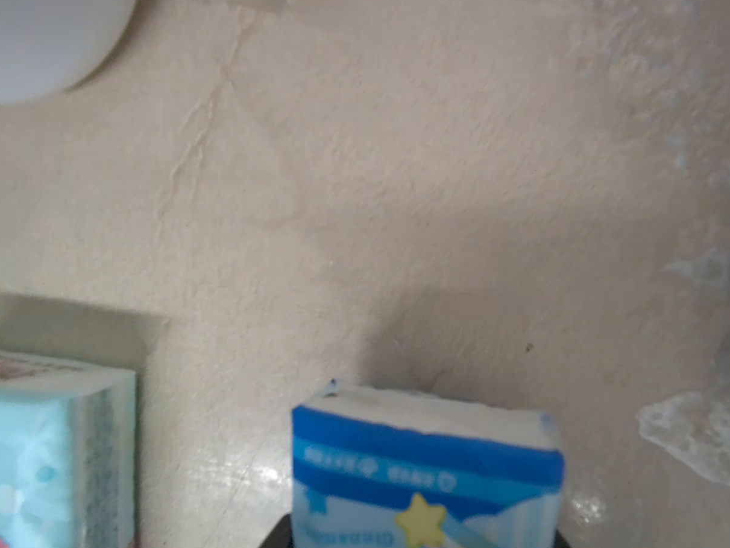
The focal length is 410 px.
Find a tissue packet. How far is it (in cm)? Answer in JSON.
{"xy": [427, 482], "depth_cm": 6.8}
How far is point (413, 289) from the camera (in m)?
0.11
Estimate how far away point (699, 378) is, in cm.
10.5
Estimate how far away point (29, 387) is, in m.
0.10
